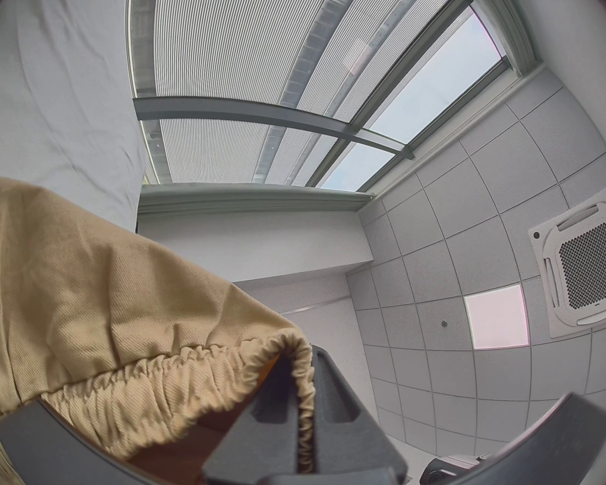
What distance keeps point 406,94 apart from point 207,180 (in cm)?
192.4

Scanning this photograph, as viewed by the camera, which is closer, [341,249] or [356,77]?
[356,77]

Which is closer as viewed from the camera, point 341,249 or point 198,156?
point 198,156

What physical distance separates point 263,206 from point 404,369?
9.592 ft

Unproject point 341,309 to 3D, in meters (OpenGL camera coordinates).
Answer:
(0.639, -1.099, -3.066)

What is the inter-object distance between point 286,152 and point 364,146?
0.833 meters

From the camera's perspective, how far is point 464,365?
1.512 meters

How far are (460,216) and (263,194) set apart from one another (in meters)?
1.992

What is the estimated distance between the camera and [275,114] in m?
1.223

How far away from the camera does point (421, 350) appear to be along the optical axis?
2042mm

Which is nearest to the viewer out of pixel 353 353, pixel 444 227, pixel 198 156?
pixel 198 156

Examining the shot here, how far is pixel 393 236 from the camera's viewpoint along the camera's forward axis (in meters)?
2.396

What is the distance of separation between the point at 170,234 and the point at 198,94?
4.334 feet

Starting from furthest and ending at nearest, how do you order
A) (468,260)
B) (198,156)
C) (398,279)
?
1. (398,279)
2. (468,260)
3. (198,156)

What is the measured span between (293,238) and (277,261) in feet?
1.222

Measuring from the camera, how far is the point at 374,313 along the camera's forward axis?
2764 millimetres

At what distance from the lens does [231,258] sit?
6.305 ft

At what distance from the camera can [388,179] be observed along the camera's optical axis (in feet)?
7.794

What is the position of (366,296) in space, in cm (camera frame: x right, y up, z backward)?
(100.5, -83.8, -289.5)

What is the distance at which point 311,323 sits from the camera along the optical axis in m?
2.792

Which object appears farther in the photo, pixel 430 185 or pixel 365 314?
pixel 365 314

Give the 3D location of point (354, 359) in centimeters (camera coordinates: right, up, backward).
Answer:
(86.7, -195.3, -285.9)

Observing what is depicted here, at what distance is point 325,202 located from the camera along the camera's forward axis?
2432mm
